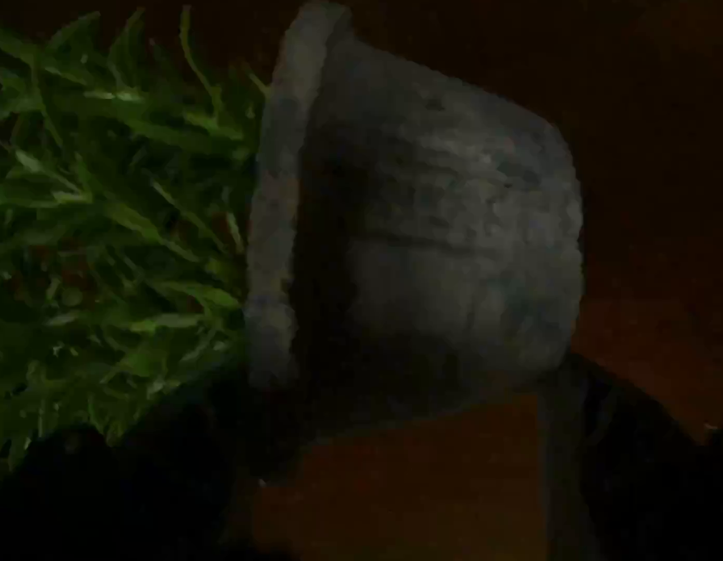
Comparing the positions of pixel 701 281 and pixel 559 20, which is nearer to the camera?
pixel 701 281

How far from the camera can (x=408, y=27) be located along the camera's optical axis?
0.705 feet

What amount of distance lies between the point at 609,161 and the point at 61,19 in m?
0.252

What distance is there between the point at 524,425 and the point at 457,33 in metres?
0.168

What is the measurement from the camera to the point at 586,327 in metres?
0.166

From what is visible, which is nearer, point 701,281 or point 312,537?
point 701,281

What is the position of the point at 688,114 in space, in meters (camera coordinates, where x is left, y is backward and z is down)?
(-0.123, -0.169, -0.061)

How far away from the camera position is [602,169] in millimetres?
183

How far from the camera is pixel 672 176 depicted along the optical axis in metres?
0.166

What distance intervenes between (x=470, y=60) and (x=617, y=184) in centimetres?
9.7

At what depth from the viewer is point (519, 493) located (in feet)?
0.521

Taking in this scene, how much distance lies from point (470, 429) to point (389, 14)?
6.84 inches

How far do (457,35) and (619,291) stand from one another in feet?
0.443

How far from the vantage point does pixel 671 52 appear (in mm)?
182

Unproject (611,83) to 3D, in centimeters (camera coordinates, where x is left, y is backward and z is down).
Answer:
(-10.5, -19.4, -8.1)

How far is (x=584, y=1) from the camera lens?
0.195 meters

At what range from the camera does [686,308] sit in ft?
0.487

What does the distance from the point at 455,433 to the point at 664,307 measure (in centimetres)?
8.2

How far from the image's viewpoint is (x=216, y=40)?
0.747 ft

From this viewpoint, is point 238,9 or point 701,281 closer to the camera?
point 701,281

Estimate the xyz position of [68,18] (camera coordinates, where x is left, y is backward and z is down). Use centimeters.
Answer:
(14.0, -21.8, -12.0)
